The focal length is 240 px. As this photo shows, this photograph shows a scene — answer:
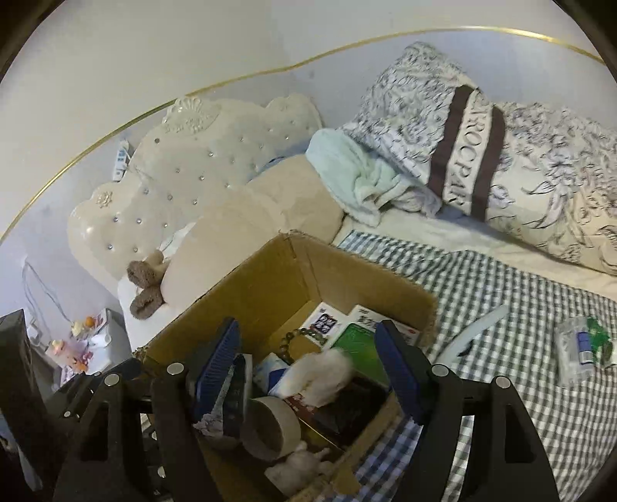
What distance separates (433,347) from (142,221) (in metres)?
1.092

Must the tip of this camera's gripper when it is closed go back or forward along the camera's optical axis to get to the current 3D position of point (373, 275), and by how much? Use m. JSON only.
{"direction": "forward", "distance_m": 0.119}

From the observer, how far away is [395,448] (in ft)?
0.657

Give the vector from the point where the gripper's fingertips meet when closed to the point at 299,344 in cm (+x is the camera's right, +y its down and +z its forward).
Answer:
(-1.4, 9.1, 21.5)

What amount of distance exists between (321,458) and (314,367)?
4.60 inches

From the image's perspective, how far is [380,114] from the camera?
660 mm

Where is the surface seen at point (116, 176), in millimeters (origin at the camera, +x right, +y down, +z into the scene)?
(-860, -372, 759)

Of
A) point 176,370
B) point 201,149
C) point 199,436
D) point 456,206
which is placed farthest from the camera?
point 201,149

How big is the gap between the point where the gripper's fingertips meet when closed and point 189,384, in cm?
7.5

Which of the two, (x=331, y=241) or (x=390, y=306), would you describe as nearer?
(x=390, y=306)

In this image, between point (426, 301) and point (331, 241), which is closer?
point (426, 301)

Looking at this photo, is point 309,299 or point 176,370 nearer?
point 176,370

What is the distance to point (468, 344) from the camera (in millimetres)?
269

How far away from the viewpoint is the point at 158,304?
1.730ft

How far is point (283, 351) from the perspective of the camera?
34.1cm

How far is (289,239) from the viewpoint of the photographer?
0.329 m

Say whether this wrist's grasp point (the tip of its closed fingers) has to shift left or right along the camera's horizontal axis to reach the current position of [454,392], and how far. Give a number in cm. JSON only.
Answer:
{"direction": "right", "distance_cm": 4.9}

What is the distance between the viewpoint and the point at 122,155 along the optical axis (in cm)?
75.1

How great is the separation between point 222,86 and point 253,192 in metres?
0.945

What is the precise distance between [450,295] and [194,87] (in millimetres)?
1398

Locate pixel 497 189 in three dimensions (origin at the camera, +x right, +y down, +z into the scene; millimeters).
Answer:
(339, -125, 313)

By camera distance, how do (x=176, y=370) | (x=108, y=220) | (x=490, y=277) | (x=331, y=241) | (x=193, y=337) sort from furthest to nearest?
1. (x=108, y=220)
2. (x=331, y=241)
3. (x=490, y=277)
4. (x=193, y=337)
5. (x=176, y=370)

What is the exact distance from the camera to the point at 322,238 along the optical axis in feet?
1.730

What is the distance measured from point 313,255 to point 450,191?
303 millimetres

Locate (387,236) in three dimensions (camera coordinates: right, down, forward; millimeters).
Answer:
(183, -52, 530)

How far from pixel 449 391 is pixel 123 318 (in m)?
1.335

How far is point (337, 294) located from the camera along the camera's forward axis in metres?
0.337
